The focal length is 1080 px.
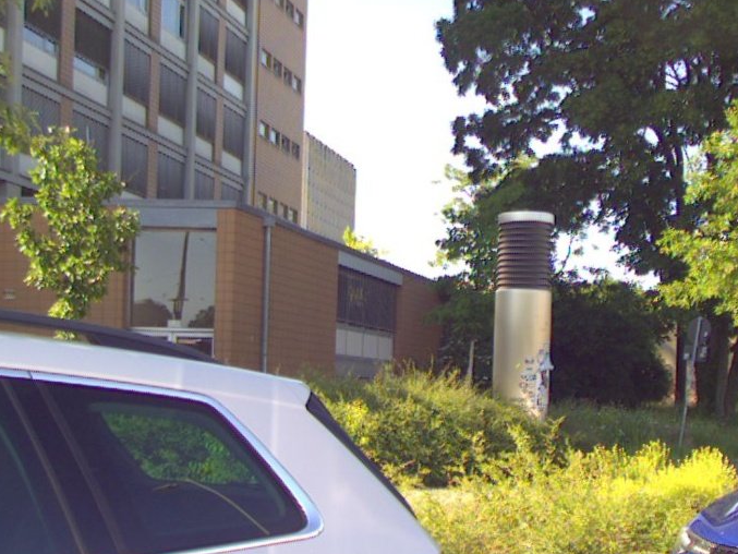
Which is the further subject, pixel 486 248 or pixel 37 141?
pixel 486 248

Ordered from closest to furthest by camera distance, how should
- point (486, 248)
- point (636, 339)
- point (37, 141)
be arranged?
point (37, 141)
point (486, 248)
point (636, 339)

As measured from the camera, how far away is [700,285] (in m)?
12.1

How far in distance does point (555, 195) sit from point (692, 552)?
34.3 meters

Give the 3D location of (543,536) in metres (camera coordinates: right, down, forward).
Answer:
(1.30, 1.86, 8.02)

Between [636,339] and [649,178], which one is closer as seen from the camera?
[649,178]

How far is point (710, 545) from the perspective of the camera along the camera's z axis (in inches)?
206

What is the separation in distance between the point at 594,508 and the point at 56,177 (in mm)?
11582

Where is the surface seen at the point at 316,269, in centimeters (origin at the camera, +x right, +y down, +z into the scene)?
(-135, -13, 2733)

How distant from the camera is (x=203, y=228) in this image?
23.9 metres

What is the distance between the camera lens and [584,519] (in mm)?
7822

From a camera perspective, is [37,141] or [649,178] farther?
[649,178]

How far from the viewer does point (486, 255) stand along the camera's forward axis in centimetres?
2317

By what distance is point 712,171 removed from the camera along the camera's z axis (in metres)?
11.6

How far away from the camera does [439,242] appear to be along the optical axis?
23023mm

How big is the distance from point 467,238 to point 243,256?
476 centimetres

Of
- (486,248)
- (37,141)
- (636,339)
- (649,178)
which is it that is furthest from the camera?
(636,339)

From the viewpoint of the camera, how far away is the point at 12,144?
4.74 m

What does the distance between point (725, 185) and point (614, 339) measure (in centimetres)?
3133

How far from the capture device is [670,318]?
102 feet

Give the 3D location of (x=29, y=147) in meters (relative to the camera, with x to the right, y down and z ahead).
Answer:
(-1.52, -0.55, 4.85)

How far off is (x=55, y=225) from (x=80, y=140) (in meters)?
12.6

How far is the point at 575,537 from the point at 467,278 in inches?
589
